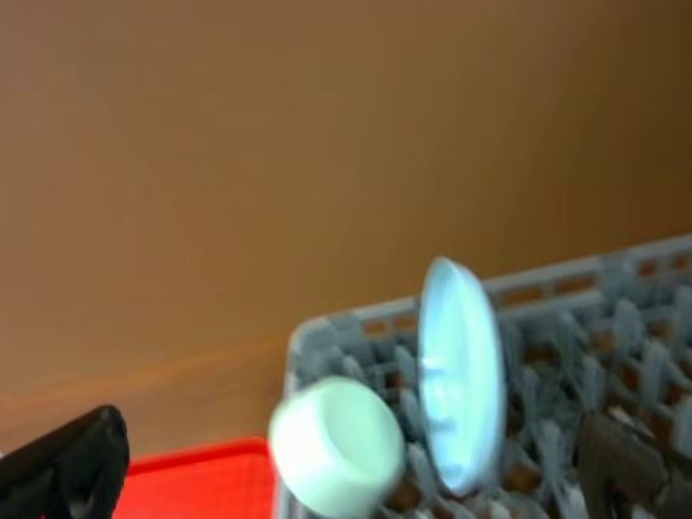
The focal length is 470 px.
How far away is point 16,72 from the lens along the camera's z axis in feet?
1.445

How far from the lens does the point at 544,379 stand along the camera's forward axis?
18.54 inches

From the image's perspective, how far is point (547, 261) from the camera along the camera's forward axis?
0.601m

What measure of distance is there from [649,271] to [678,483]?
1.578 feet

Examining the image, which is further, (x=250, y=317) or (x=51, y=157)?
(x=250, y=317)

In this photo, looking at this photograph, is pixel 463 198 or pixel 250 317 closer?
pixel 463 198

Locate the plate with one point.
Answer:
(460, 372)

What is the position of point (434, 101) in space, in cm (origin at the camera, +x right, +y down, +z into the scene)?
(9.0, -16.0, 47.3)

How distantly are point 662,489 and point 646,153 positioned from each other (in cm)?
55.5

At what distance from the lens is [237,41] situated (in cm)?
43.1

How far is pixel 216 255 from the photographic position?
1.885ft

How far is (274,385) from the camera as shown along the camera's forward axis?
0.587 meters

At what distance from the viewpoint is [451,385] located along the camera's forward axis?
1.321ft

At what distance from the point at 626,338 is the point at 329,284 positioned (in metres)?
0.338

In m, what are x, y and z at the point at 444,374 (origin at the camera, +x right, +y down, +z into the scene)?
(0.090, 0.103, 0.422)

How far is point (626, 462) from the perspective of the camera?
0.252ft

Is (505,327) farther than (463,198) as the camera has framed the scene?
No

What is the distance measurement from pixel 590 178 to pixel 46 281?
671 millimetres
